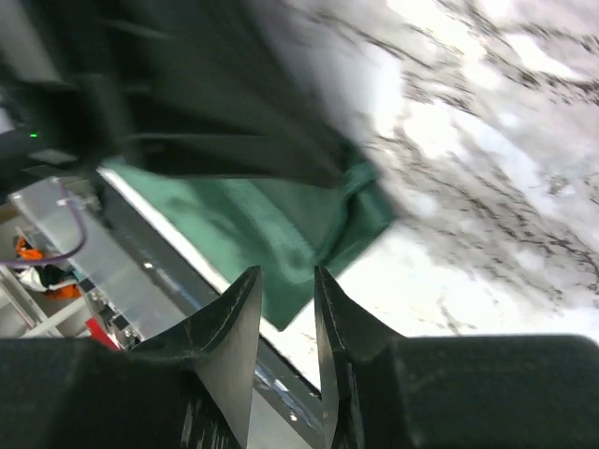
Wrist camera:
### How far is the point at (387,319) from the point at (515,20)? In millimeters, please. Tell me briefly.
Best guess: 153 millimetres.

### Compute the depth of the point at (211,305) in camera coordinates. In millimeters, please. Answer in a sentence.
It's about 103 millimetres away.

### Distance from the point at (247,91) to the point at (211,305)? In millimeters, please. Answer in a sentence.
It comes to 65 millimetres.

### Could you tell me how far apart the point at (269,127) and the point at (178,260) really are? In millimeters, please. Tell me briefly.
Looks like 281 millimetres.

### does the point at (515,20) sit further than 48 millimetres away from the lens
yes

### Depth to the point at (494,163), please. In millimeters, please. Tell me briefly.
Approximately 120 millimetres.

